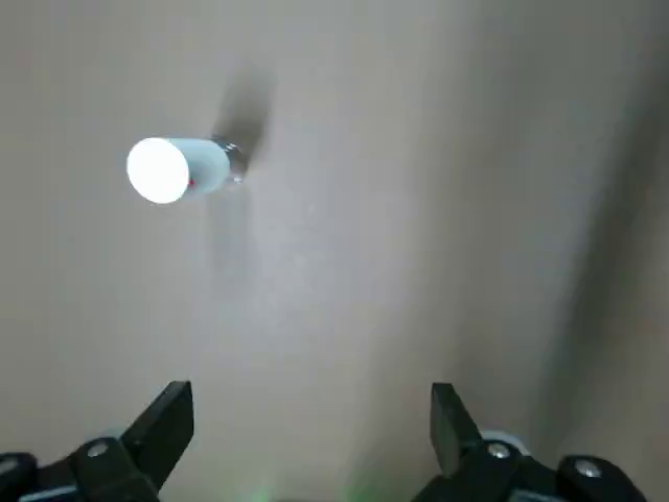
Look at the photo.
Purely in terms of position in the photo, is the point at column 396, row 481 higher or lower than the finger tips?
lower
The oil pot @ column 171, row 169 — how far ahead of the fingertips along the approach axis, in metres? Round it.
0.23
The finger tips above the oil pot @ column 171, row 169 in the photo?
no
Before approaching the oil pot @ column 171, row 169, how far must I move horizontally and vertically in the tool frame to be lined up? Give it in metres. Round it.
left 0.15, up 0.10
